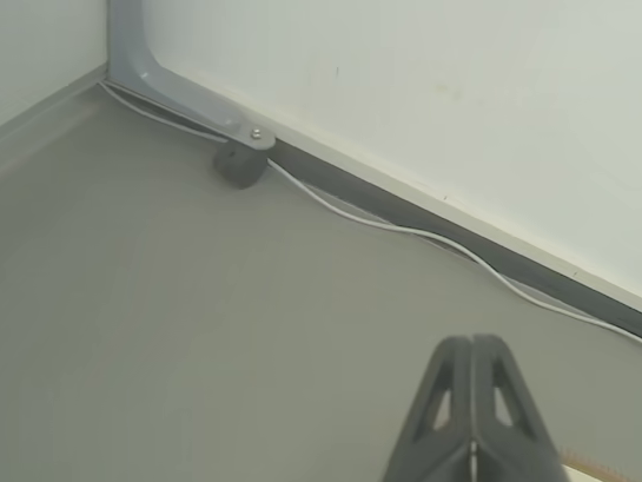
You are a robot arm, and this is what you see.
Question: For this image, determine the depth of point (x=548, y=312).
[A] 17.6 inches
[B] 55.3 inches
[C] 31.2 inches
[D] 9.9 inches
Answer: C

Question: is point (x=276, y=156) further away than 57 inches from cam
[A] No
[B] Yes
Answer: A

Question: Depth to point (x=396, y=170), please.
[A] 32.1 inches
[B] 7.8 inches
[C] 3.9 inches
[D] 15.8 inches
Answer: A

Question: How much further from the lens than point (x=26, y=462) is point (x=10, y=93)?
[A] 3.7 inches
[B] 6.5 inches
[C] 20.1 inches
[D] 11.4 inches
Answer: B

Question: Estimate the distance from the camera to point (x=395, y=112).
[A] 30.1 inches
[B] 65.9 inches
Answer: A

Question: Tell me the distance from the viewpoint to point (x=277, y=434).
[A] 234.8 inches
[B] 108.2 inches
[C] 49.9 inches
[D] 23.0 inches
Answer: D

Question: If you stretched a string from point (x=276, y=156) straight to point (x=396, y=170), how long would it be?
[A] 3.2 inches
[B] 13.7 inches
[C] 28.3 inches
[D] 6.6 inches
Answer: D

